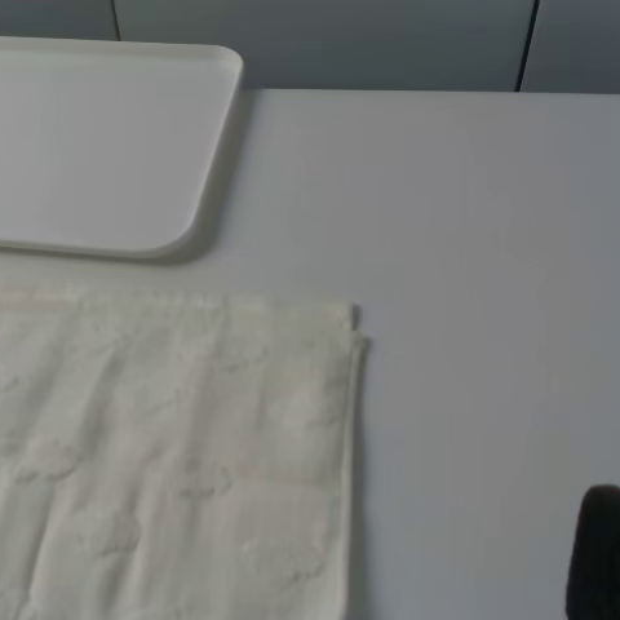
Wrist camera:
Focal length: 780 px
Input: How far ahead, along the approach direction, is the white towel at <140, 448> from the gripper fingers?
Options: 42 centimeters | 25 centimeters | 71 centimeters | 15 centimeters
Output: 25 centimeters
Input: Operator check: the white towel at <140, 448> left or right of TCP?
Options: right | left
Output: left
